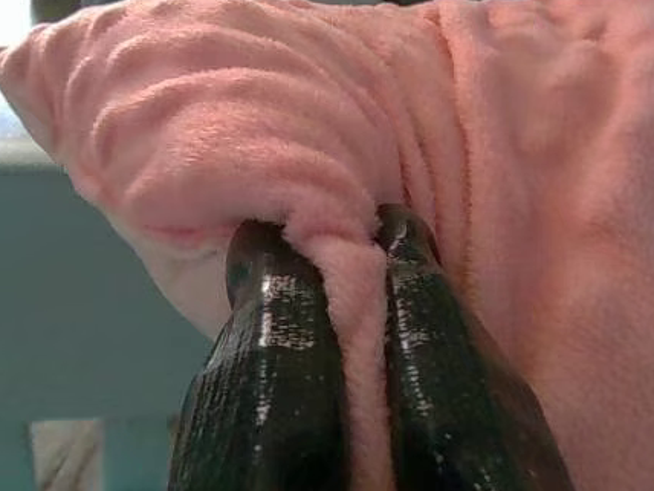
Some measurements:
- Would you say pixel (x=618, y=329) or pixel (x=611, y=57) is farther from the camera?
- As for pixel (x=618, y=329) and pixel (x=611, y=57), the farther away is pixel (x=611, y=57).
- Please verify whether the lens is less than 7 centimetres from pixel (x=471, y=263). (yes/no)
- no
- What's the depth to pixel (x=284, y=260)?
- Pixel (x=284, y=260) has a depth from the camera of 7.6 centimetres.
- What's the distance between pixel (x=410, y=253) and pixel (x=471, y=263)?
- Between pixel (x=410, y=253) and pixel (x=471, y=263), the distance is 2.6 centimetres.
